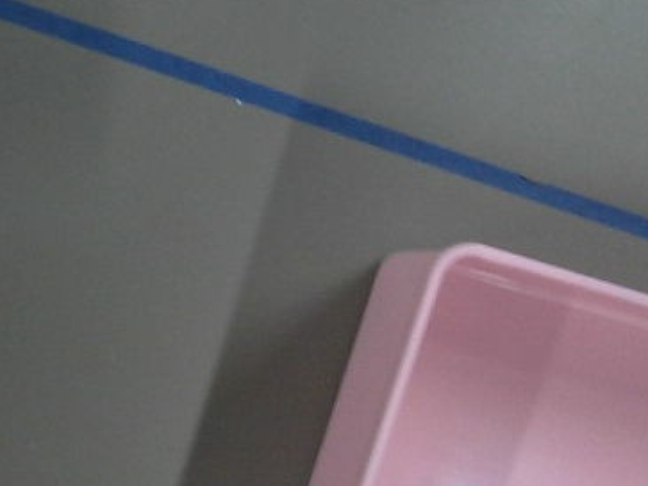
<question>What's the distance to the spot at (x=463, y=318) from the camera position?
A) 41 centimeters
B) 64 centimeters
C) 26 centimeters</question>
<answer>A)</answer>
<question>What's the distance to the spot at (x=420, y=413) from the camera position?
A) 24 centimeters
B) 8 centimeters
C) 14 centimeters
D) 41 centimeters</question>
<answer>D)</answer>
<question>What's the distance to the spot at (x=373, y=138) from the camera position?
A) 137 centimeters
B) 74 centimeters
C) 40 centimeters
D) 255 centimeters</question>
<answer>C)</answer>
<question>What's the distance to the spot at (x=58, y=367) from the camera position?
A) 19 centimeters
B) 38 centimeters</question>
<answer>B)</answer>
<question>What's the distance to the spot at (x=256, y=208) from the camera position?
A) 58 centimeters
B) 39 centimeters</question>
<answer>B)</answer>
<question>What's the distance to the spot at (x=270, y=438) from the camera position?
A) 40 centimeters
B) 57 centimeters</question>
<answer>A)</answer>
<question>So how far away from us is the spot at (x=200, y=18) in this picture?
A) 8 centimeters
B) 4 centimeters
C) 18 centimeters
D) 38 centimeters</question>
<answer>D)</answer>
<question>dist the spot at (x=270, y=438) to the spot at (x=463, y=318)?
A) 7 centimeters
B) 11 centimeters</question>
<answer>B)</answer>
